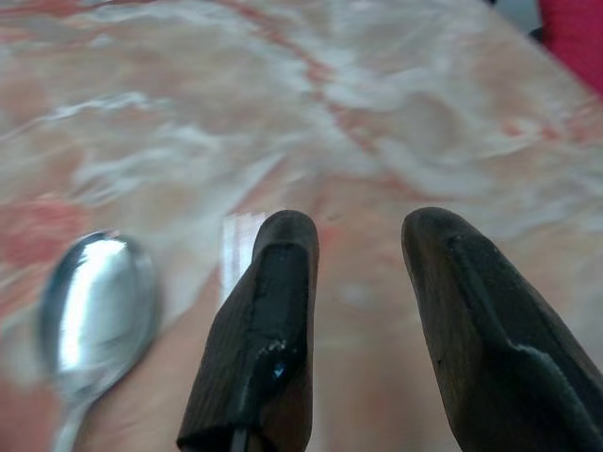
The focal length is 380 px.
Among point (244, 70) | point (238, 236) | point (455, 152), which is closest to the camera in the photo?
point (238, 236)

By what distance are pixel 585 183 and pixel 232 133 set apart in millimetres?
199

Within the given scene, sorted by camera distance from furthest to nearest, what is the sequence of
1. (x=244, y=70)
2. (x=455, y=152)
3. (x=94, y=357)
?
(x=244, y=70) → (x=455, y=152) → (x=94, y=357)

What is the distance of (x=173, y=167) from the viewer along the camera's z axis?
0.209 meters

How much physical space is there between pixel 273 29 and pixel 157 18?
107mm

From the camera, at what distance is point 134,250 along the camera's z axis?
5.97 inches

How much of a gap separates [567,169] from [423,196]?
0.087m

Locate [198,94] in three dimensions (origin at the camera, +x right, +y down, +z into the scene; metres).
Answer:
(-0.070, -0.090, 0.256)

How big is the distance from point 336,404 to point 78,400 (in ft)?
0.276

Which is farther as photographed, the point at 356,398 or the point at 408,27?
the point at 408,27

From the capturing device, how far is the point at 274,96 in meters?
0.254

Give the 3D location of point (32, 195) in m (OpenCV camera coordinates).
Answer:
(-0.139, -0.016, 0.195)

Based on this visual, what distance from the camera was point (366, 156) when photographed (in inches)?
8.48

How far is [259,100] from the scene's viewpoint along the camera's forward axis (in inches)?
9.89

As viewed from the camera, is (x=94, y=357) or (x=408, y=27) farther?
(x=408, y=27)

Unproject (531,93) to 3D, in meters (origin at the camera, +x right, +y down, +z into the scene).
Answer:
(0.158, -0.092, 0.256)

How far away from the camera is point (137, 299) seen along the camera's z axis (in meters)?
0.140

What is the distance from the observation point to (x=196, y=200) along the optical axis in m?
0.193

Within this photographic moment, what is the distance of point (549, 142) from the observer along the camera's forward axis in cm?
22.2

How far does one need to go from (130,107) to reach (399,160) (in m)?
0.175

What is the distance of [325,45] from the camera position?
0.301m

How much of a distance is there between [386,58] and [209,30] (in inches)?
5.99

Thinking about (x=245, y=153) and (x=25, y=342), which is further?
(x=245, y=153)
